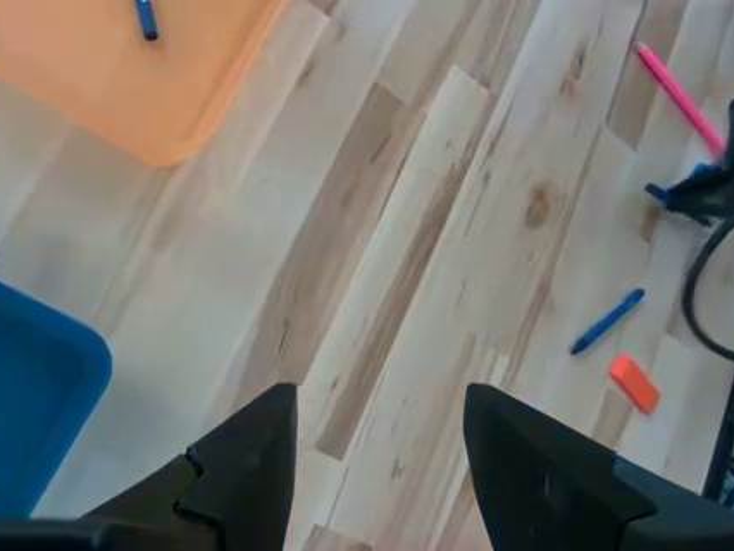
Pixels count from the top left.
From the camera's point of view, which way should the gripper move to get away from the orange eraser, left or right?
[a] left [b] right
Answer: a
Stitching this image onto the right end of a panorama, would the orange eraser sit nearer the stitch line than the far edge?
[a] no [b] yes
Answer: a
